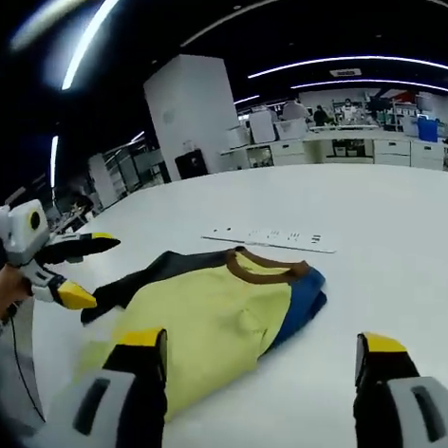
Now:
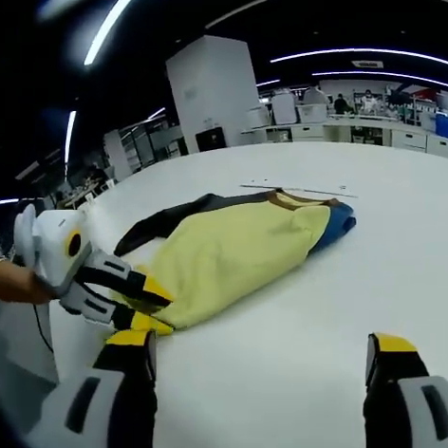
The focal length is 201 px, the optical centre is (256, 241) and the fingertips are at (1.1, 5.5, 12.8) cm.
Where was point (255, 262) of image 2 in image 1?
[201, 370]
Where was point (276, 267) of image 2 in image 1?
[222, 378]
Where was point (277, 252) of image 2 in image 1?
[223, 360]
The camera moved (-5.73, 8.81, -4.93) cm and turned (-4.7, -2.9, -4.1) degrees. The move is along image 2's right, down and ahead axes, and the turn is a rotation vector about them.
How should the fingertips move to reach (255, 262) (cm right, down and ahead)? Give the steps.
In image 1: (201, 370)
Lens distortion: too large to triangulate
Depth ≈ 22.4 cm
Right of the camera = (x − centre x) × depth ÷ focal length = (255 − 256) × 22.4 ÷ 201 = -0.1 cm
Down from the camera = (y − centre y) × depth ÷ focal length = (262 − 241) × 22.4 ÷ 201 = 2.3 cm
Offset = (right, down, depth) − fingertips = (-0.1, 2.3, 22.4) − (1.1, 5.5, 12.8) = (-1.2, -3.2, 9.6) cm
If I closed now, would that point be between the fingertips? no
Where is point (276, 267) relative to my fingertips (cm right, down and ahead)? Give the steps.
In image 1: (222, 378)
Lens distortion: too large to triangulate
Depth ≈ 21.9 cm
Right of the camera = (x − centre x) × depth ÷ focal length = (276 − 256) × 21.9 ÷ 201 = 2.2 cm
Down from the camera = (y − centre y) × depth ÷ focal length = (267 − 241) × 21.9 ÷ 201 = 2.8 cm
Offset = (right, down, depth) − fingertips = (2.2, 2.8, 21.9) − (1.1, 5.5, 12.8) = (1.1, -2.7, 9.1) cm
If I closed now, would that point be between the fingertips? no
